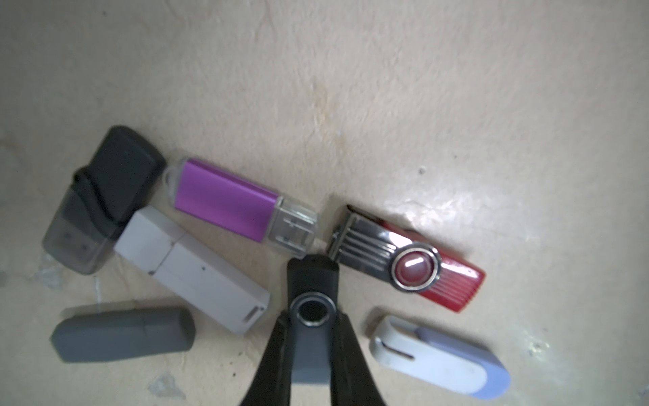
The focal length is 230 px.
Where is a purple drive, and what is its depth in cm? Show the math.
Location: (224, 200)
Opposite edges: (171, 177), (314, 236)
Apparent size = √((314 − 171)² + (236 − 177)²) = 155 px
Actual size ≈ 5.0 cm
Depth = focal length × actual size ÷ apparent size = 230 × 5.0 ÷ 155 = 7.4 cm
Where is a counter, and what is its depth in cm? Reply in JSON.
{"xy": [421, 87], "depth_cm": 6.8}
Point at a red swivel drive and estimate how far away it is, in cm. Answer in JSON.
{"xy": [414, 263], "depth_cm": 7.5}
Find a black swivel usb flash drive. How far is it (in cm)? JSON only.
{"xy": [312, 281], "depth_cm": 7.8}
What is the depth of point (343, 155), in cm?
7.3
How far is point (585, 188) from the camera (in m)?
0.076
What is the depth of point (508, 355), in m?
0.096
